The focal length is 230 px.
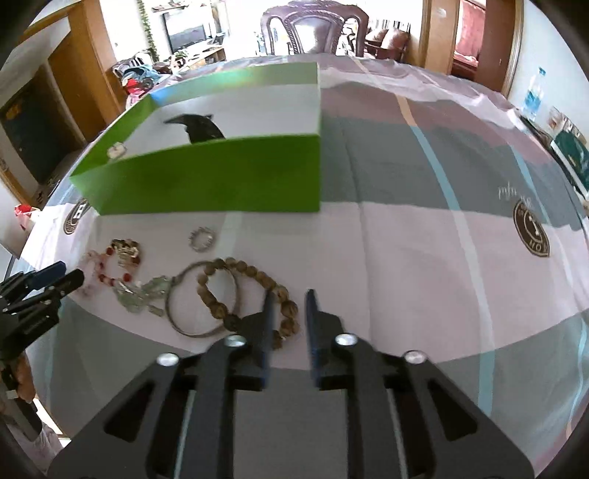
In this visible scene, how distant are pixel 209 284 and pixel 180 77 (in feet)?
2.460

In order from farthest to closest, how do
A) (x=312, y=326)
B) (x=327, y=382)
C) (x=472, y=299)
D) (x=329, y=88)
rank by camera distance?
1. (x=329, y=88)
2. (x=472, y=299)
3. (x=312, y=326)
4. (x=327, y=382)

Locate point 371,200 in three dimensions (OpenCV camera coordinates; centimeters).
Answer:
(7.1, -3.5, 19.1)

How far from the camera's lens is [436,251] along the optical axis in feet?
0.518

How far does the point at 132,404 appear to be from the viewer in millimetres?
42

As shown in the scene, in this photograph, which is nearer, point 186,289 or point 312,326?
point 312,326

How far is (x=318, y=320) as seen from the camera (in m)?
0.093

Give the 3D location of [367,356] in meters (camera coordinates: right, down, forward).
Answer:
(0.026, 0.040, 0.067)

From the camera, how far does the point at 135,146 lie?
26.3 cm

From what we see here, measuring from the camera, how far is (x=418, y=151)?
8.97 inches

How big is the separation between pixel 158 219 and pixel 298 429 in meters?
0.217

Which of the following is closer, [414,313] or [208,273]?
[414,313]

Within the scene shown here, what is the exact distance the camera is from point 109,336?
0.136 m

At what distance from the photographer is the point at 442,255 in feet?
0.510

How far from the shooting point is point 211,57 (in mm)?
3145

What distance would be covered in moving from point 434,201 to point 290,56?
2.098 feet

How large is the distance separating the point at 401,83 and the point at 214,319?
0.539 m

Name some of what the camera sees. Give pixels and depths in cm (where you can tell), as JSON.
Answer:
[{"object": "metal bangle", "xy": [198, 299]}, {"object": "box", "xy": [206, 177], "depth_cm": 15.8}, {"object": "brown bead bracelet", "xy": [242, 290]}]
